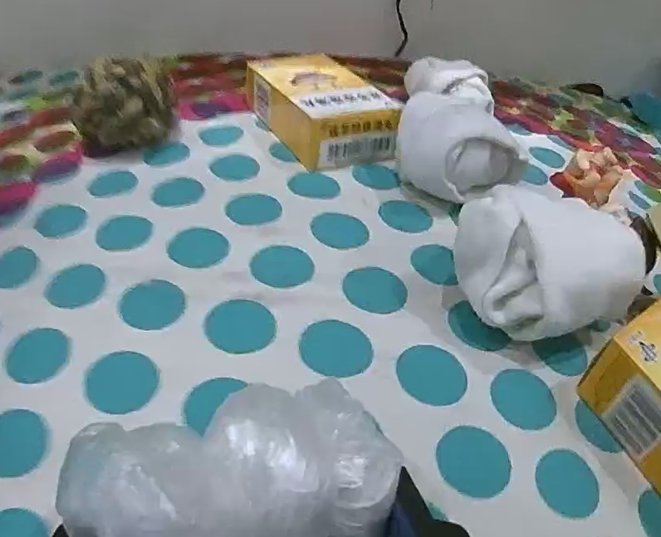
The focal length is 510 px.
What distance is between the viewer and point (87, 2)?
32.9cm

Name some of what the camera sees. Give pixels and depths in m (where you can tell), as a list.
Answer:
- woven ball (124, 106): 0.226 m
- crumpled clear plastic bag (237, 496)

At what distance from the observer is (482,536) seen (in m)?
0.124

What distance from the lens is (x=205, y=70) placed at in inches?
13.49

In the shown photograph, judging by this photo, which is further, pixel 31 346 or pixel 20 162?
pixel 20 162

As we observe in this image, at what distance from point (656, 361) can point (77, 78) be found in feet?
1.278

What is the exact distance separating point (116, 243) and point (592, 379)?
0.189 m

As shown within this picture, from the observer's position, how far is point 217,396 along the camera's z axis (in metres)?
0.149

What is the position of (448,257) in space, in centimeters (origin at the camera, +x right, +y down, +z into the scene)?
(5.0, -0.5, 21.2)

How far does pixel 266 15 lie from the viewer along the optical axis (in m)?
0.366

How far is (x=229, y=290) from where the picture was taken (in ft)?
0.598

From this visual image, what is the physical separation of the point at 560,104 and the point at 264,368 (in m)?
0.355

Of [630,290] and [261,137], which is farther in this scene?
[261,137]

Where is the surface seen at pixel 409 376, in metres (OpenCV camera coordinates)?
(0.026, 0.035, 0.163)

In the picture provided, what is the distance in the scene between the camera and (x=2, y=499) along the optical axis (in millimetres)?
111

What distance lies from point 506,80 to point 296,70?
0.222 metres

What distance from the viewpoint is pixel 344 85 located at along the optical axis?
0.263 metres

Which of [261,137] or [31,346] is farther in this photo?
[261,137]
